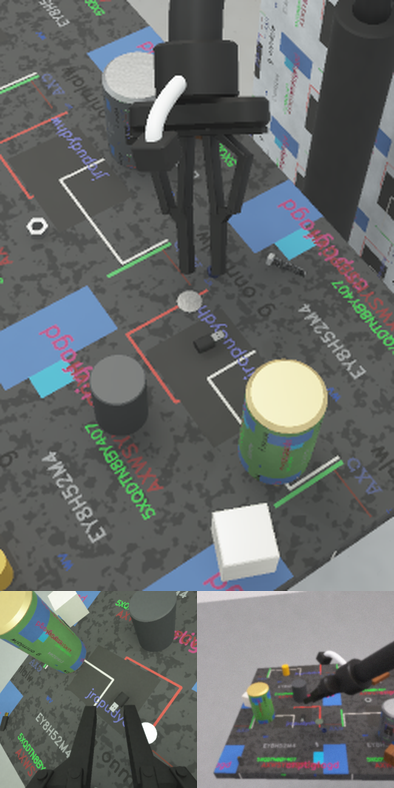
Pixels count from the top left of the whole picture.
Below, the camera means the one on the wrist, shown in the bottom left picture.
teleop check: sideways distance from claw to the cube at x=68, y=604?
68 millimetres left
Side offset from my fingertips to the can at x=34, y=628?
81 millimetres left
For alignment with the coin at x=150, y=732, is a rightward move of the end effector required?
yes
Compute the displacement from the fingertips to the cylinder at x=154, y=616 in the end-effector frame.
46 millimetres right, 71 millimetres up and 67 millimetres forward
Could you estimate how far the plug at x=119, y=701 is from the fingertips of the gripper?
77 millimetres
how far do the fingers have to go forward to get to the coin at x=150, y=732
38 millimetres
